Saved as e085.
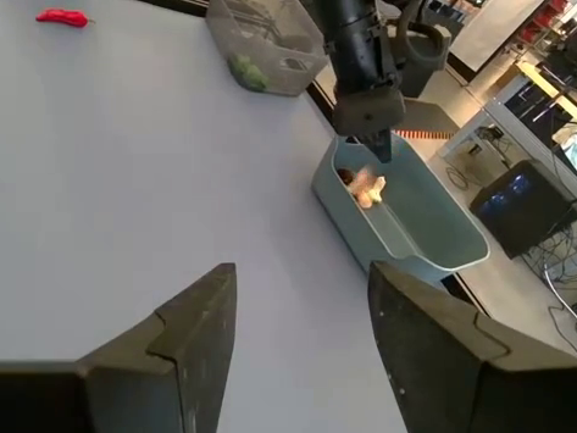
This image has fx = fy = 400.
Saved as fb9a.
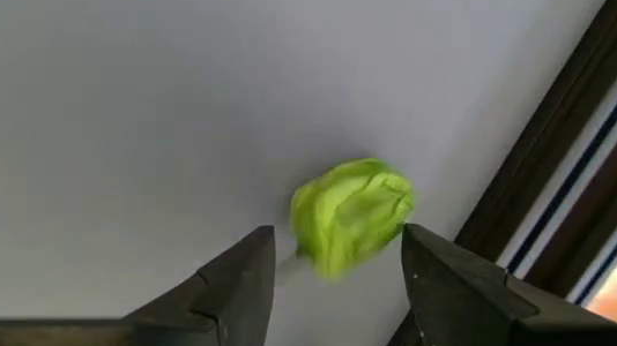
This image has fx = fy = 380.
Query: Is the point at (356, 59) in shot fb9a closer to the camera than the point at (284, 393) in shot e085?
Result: yes
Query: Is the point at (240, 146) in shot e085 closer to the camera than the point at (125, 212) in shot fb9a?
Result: no
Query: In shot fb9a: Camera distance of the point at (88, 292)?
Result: 117 mm
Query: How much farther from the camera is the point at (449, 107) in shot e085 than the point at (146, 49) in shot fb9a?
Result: 4683 mm
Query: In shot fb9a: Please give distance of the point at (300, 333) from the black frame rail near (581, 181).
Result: 129 mm
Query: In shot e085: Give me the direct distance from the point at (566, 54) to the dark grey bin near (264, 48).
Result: 3797 mm
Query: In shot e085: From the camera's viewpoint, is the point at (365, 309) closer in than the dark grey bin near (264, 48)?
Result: yes
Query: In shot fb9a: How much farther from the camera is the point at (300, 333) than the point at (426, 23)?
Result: 28 mm
